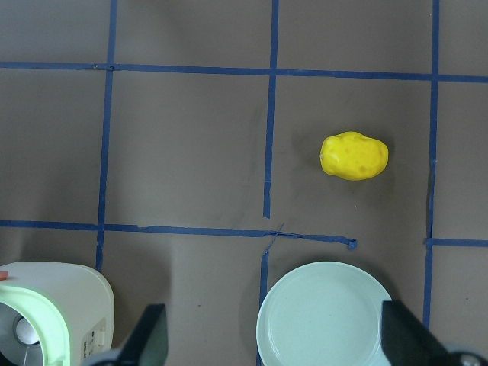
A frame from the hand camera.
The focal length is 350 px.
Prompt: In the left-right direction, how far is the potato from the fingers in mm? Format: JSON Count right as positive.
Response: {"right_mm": 128}

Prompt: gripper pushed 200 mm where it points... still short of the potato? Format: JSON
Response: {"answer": true}

